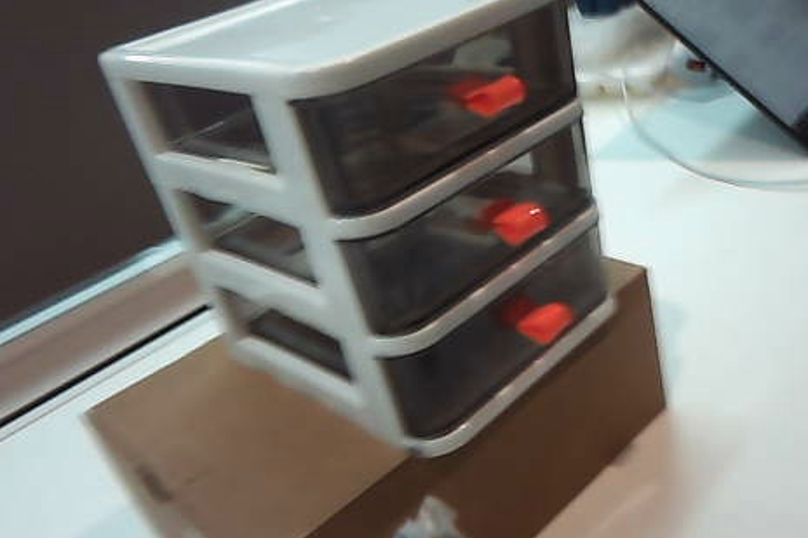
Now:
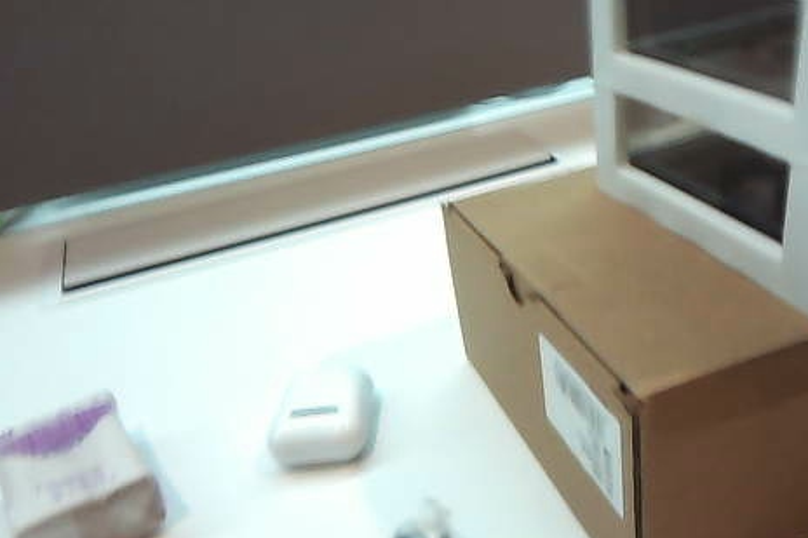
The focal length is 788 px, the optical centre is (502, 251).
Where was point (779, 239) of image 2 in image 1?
[361, 389]
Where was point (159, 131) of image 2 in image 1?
out of view
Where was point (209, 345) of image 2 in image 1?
out of view
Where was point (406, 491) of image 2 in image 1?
out of view
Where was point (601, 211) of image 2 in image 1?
[233, 383]
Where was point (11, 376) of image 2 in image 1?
out of view
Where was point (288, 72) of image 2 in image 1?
out of view
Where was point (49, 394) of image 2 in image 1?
out of view
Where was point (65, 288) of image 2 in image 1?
out of view
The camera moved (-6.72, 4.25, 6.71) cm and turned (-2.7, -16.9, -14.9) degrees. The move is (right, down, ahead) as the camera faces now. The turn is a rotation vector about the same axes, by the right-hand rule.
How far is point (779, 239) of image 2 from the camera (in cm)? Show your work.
Same point in image 1: (361, 389)
Lens distortion: small
With the camera's turn undone = (361, 389) rotated by (2.7, 16.9, 14.9) degrees = (568, 339)
Shift in x = 568 - 779 = -211 px
Pixels from centre = 568 - 502 = 66 px
Depth = (focal length · move right - pixels from centre · move ahead) / shift = (788 · (-6.72) - 66 · 6.71) / (-211) = (-5295.36 - 442.86) / (-211) = -5738.22 / (-211) = 27.2 cm
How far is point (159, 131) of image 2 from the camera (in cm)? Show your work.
Same point in image 1: out of view, so can't triangulate
Estimated depth ≈ 63.7 cm
